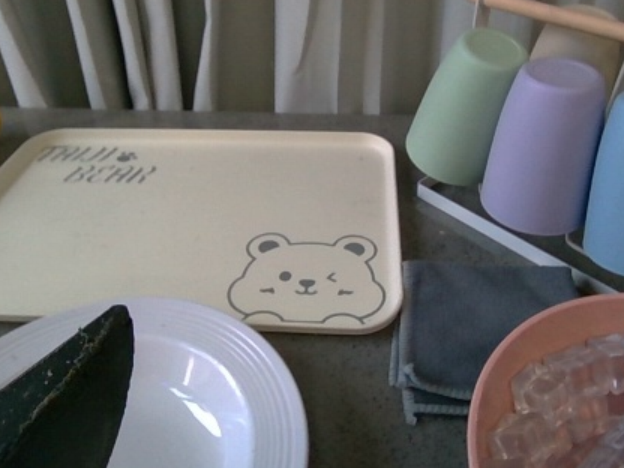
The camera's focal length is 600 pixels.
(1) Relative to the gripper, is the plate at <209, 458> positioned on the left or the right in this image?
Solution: left
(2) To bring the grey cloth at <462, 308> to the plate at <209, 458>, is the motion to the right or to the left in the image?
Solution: left
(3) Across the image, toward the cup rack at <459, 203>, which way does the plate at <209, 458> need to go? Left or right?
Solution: right
